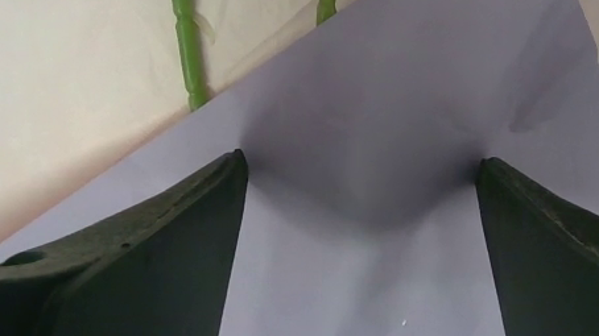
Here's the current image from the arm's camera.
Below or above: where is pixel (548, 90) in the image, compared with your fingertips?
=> Above
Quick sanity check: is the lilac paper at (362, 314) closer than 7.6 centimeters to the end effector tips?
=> Yes
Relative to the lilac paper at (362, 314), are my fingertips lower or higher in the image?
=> Higher
